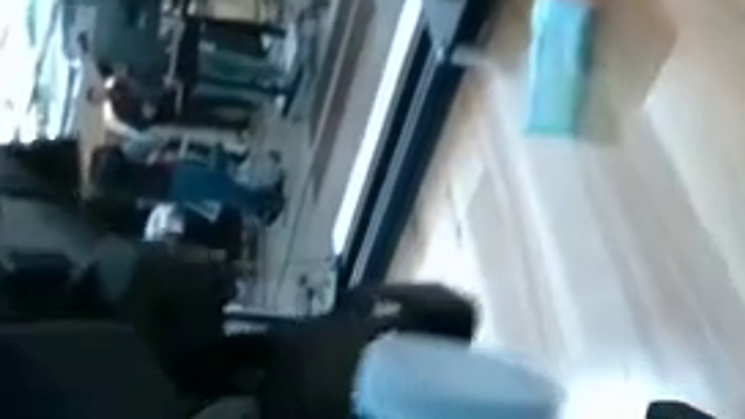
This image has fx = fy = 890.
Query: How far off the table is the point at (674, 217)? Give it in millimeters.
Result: 0
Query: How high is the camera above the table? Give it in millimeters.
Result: 180
